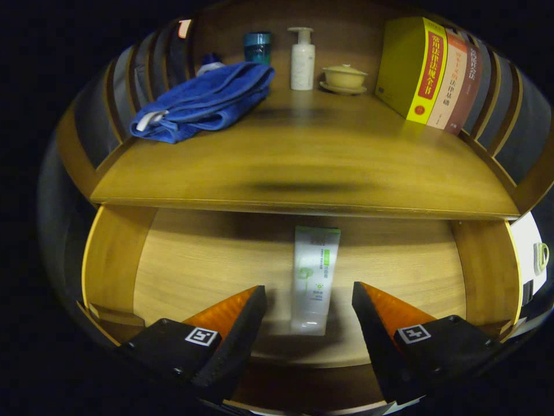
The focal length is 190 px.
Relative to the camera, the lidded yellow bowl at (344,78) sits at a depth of 206 millimeters.
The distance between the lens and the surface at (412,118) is 191 millimeters.
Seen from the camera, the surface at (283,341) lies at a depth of 152 millimeters.
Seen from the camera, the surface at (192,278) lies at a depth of 201 millimeters.
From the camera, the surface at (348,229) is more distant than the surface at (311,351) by 74 millimeters.
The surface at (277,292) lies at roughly 185 millimeters from the camera.
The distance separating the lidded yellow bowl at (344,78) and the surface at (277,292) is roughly 343 millimeters.
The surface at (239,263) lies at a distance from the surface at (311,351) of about 141 millimeters.
